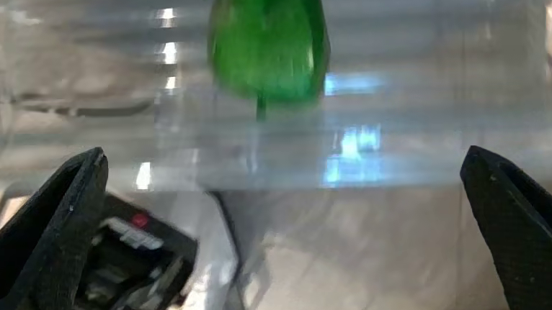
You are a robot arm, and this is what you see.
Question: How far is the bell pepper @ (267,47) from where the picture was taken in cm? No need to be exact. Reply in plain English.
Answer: Around 26 centimeters.

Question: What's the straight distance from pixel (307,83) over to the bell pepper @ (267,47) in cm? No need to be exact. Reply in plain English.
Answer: They're about 3 centimeters apart.

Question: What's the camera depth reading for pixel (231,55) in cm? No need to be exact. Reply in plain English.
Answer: Depth: 27 centimeters.

